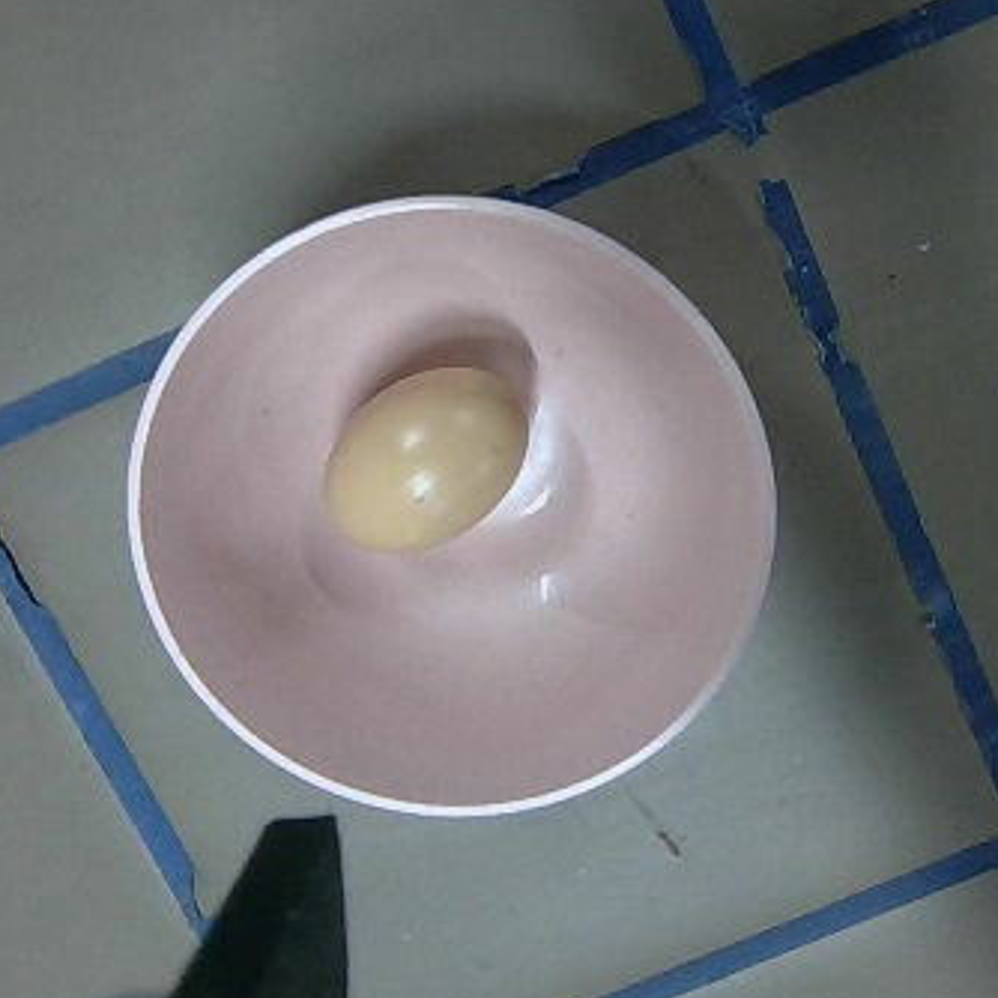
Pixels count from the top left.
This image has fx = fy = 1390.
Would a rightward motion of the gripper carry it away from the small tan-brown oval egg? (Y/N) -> Y
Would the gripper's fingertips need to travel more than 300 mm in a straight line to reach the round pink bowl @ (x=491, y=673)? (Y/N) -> N
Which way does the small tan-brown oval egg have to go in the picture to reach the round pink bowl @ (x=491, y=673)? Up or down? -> down
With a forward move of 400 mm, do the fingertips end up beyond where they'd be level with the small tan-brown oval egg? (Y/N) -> Y
